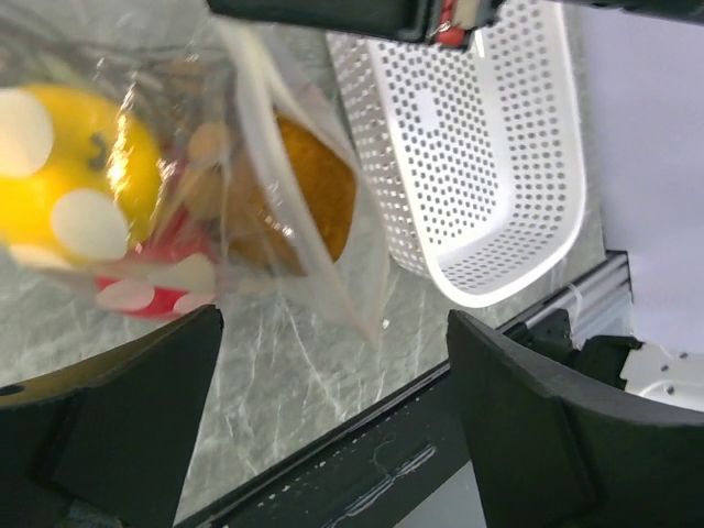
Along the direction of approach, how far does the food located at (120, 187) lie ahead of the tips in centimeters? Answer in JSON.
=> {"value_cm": 5.5}
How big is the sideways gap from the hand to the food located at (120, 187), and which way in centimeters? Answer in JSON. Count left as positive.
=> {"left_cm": 9.0}
